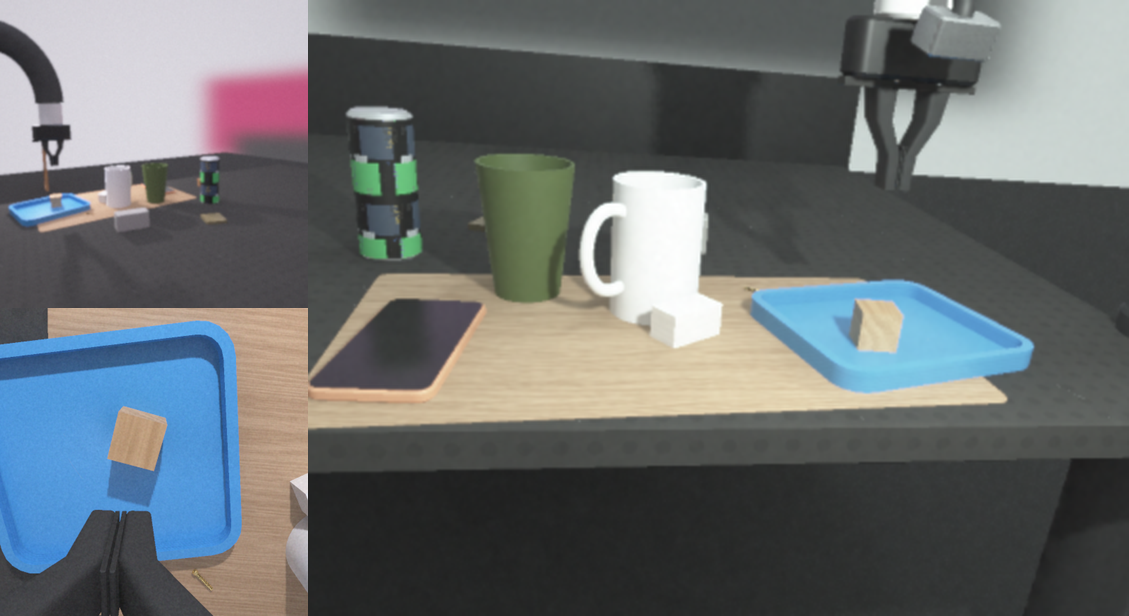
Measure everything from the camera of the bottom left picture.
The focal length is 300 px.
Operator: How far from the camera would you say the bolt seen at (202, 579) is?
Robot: 25.3 cm
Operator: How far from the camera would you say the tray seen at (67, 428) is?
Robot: 21.8 cm
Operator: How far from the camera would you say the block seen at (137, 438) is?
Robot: 18.8 cm
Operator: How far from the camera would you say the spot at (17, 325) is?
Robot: 20.2 cm
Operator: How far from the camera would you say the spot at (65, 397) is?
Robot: 21.2 cm
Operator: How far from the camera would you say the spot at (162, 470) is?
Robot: 22.7 cm
